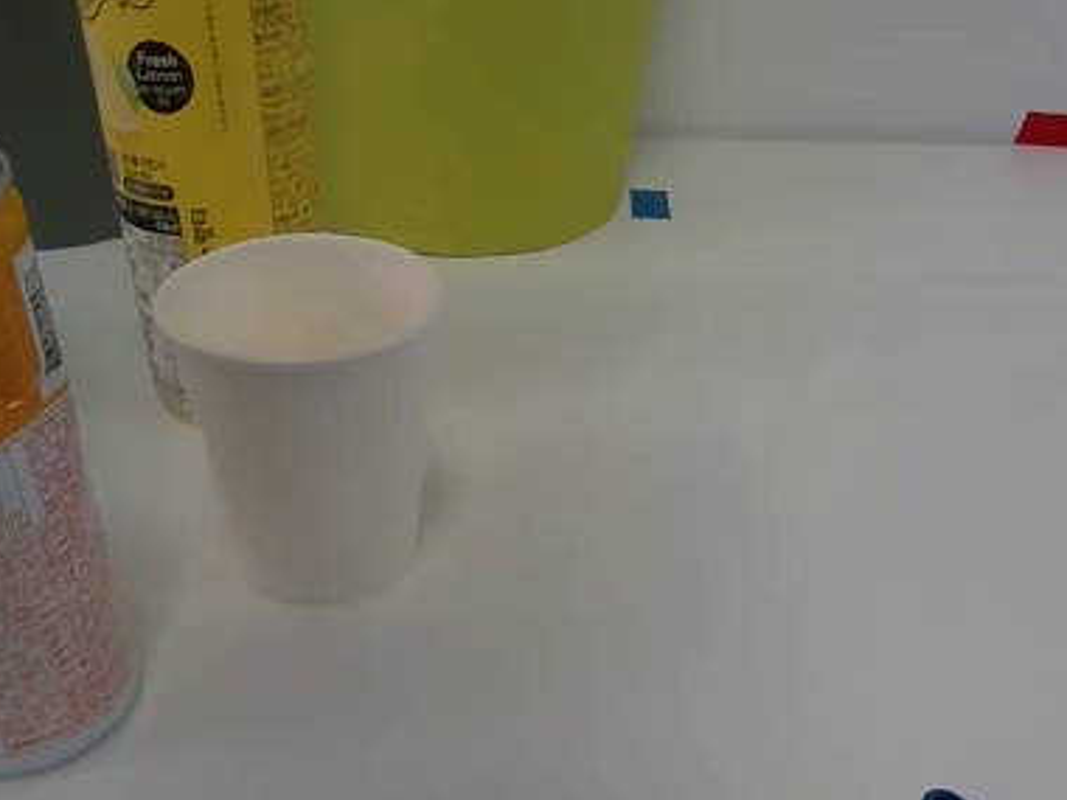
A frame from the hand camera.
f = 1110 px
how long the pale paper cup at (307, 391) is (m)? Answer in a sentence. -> At full length, the pale paper cup at (307, 391) measures close to 0.10 meters.
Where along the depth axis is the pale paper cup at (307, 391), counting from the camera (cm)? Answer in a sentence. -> In this image, the depth of the pale paper cup at (307, 391) is roughly 25 centimeters.
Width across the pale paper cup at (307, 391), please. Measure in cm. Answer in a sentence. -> The width of the pale paper cup at (307, 391) is 6 centimeters.
